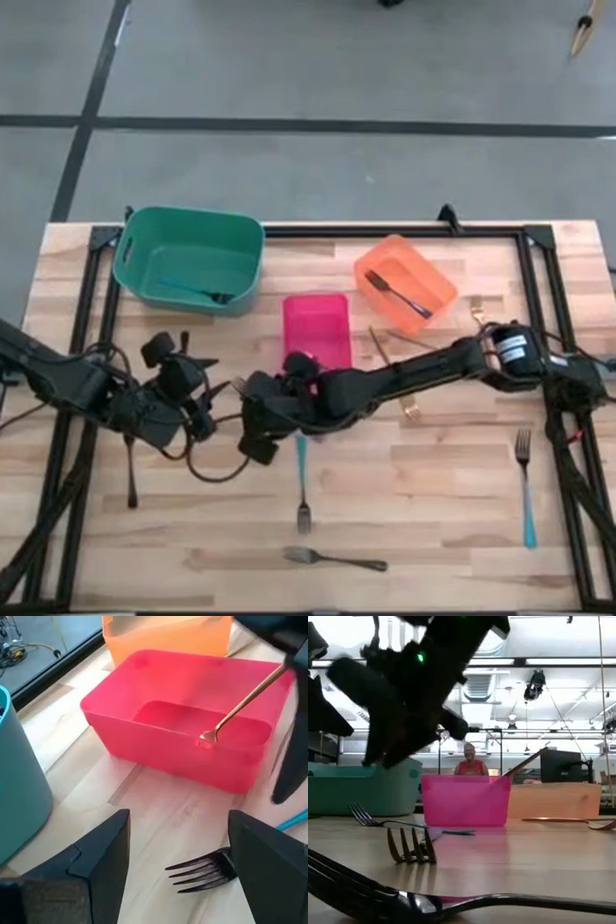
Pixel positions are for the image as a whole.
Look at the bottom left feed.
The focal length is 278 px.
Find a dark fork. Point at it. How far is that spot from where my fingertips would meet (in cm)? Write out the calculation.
Where the fingertips would meet: at (180, 821), depth ~ 11.0 cm
Dark fork: at (203, 867), depth ~ 22.1 cm
Forward = object depth - fingertip depth = 22.1 - 11.0 = 11.1 cm
Right of the fingertips ~ 2.8 cm
Down from the fingertips ~ 5.7 cm
Total distance = sqrt(forward**2 + right**2 + down**2) = sqrt(11.1**2 + 2.8**2 + 5.7**2) = 12.8 cm
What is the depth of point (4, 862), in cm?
25.2
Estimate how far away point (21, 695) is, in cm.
41.6
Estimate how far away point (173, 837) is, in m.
0.243
